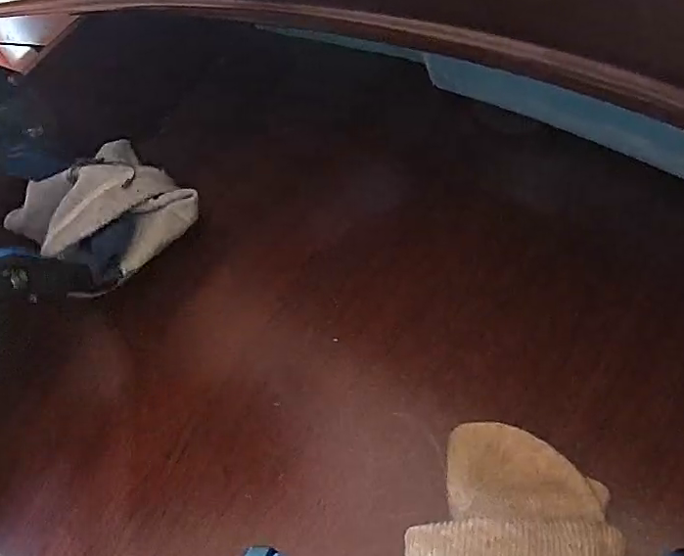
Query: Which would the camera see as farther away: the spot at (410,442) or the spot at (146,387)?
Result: spot at (146,387)
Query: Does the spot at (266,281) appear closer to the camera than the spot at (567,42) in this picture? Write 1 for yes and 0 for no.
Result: 0
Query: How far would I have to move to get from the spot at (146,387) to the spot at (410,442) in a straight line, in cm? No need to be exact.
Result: 10
